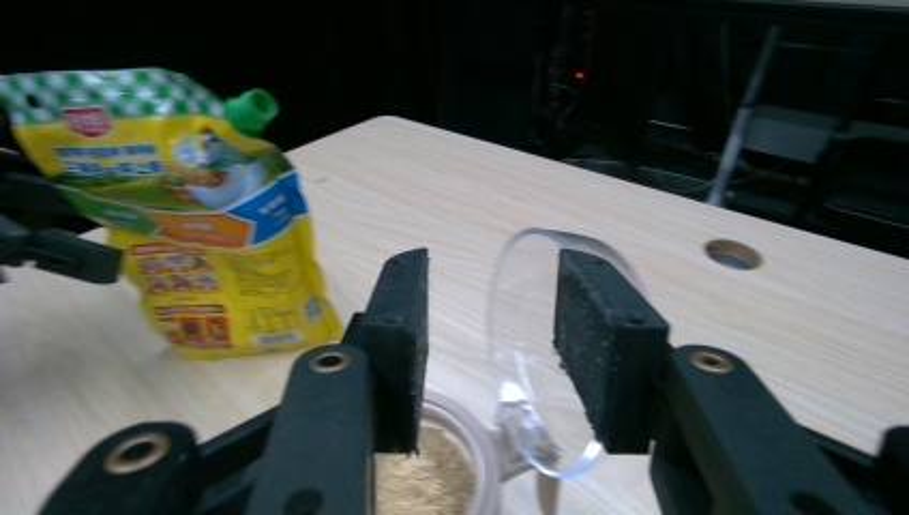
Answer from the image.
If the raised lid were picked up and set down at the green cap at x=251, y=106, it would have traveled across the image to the left.
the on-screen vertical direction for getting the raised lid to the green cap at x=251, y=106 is up
